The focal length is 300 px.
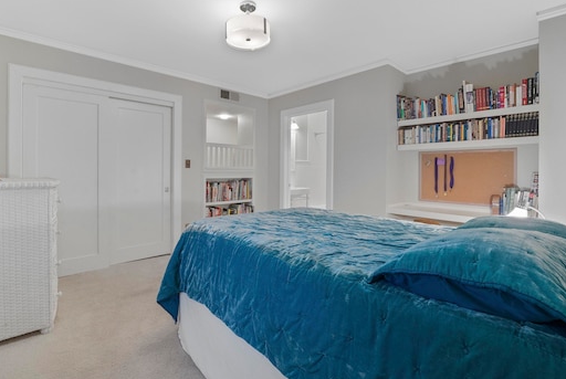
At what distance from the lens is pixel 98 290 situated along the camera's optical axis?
2.73 meters

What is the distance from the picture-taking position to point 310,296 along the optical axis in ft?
3.47

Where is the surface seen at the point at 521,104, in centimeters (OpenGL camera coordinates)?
(223, 81, -298)

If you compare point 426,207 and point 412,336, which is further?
point 426,207

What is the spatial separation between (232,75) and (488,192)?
336 cm

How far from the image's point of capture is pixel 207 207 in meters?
4.29

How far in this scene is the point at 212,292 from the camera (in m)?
1.56

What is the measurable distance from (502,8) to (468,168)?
164cm

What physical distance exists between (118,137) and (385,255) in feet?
10.9

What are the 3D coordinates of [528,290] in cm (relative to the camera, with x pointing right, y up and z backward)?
(50, -21, -66)

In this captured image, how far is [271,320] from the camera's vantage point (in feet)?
3.91

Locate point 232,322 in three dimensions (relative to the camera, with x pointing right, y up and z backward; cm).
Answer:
(-24, -62, -139)

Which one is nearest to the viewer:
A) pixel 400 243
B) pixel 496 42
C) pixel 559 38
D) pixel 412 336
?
pixel 412 336

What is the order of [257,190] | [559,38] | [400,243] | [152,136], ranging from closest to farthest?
[400,243], [559,38], [152,136], [257,190]

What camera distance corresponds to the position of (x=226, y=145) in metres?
4.40

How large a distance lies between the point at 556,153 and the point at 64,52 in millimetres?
4596

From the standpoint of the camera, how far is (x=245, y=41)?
231 centimetres

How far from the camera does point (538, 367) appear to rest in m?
0.62

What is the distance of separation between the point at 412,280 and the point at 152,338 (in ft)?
6.11

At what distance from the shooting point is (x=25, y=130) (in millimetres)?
2742

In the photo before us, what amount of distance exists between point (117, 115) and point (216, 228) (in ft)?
8.26

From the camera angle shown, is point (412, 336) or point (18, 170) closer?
point (412, 336)

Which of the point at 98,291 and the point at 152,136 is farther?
the point at 152,136
